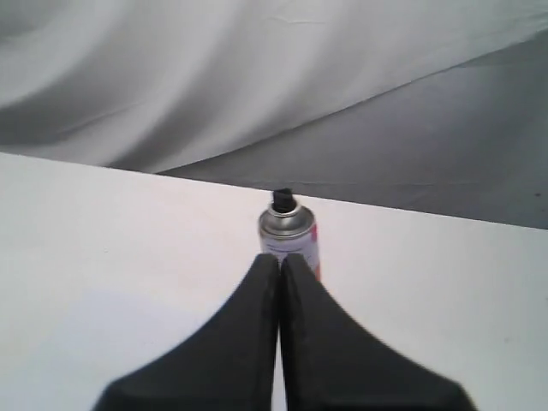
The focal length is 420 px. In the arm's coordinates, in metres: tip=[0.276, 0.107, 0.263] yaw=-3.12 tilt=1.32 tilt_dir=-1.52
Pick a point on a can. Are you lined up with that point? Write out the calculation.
Can: pixel (289, 240)
Spot straight below the gripper: below the image
Offset right in the image ≈ -0.001 m
Offset up in the image ≈ 0.216 m
Image right, in the arm's axes = (cos(yaw), sin(yaw)) = (cos(-3.12), sin(-3.12)) = (-1.000, -0.022)
Image up, in the arm's axes = (-sin(yaw), cos(yaw)) = (0.022, -1.000)
Move = offset right × image right + offset up × image up = -0.001 × (-1.000, -0.022) + 0.216 × (0.022, -1.000) = (0.006, -0.216) m
New position = tip + move = (0.276, 0.107) + (0.006, -0.216) = (0.282, -0.109) m
Length of the move = √(0.006² + (-0.216)²) = 0.216 m
Lined up (within 0.02 m)? 0.216 ≥ 0.02, so no
